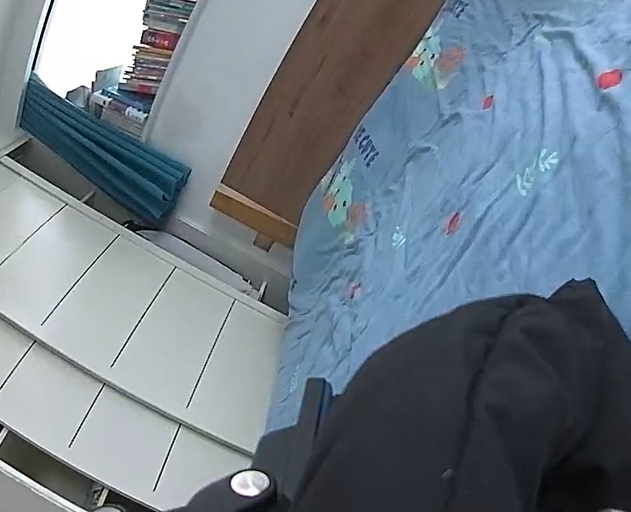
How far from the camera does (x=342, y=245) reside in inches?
58.38

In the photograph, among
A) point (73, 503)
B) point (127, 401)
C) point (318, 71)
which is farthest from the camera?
point (318, 71)

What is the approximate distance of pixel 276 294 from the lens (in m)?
2.327

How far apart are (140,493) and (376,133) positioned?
1.374 meters

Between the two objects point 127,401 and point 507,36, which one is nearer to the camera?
point 507,36

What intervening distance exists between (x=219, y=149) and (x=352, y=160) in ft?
2.263

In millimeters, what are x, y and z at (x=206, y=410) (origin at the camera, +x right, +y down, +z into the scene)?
(-394, 542, 1593)

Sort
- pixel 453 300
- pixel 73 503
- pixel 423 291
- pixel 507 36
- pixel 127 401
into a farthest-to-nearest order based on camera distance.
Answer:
pixel 127 401 > pixel 73 503 > pixel 507 36 > pixel 423 291 > pixel 453 300

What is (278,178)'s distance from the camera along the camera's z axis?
198.3 centimetres

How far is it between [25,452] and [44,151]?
1542 millimetres

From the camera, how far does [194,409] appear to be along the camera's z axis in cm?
157.0

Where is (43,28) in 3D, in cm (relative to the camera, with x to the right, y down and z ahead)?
(-140.1, -114.4, 191.3)

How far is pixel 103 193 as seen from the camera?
2.179 m

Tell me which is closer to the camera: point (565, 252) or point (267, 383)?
point (565, 252)

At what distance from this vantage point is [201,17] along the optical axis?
171.0 centimetres

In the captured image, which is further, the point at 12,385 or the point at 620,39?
the point at 12,385

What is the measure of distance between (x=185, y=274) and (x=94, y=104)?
910mm

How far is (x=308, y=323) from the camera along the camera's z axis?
4.729 feet

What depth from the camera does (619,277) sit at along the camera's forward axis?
1.159 ft

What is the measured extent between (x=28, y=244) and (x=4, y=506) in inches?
39.78

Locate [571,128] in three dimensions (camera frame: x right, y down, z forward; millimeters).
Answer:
(331, -170, 540)

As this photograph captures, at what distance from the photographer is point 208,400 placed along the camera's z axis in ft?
5.335

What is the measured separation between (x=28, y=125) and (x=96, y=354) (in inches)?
53.73
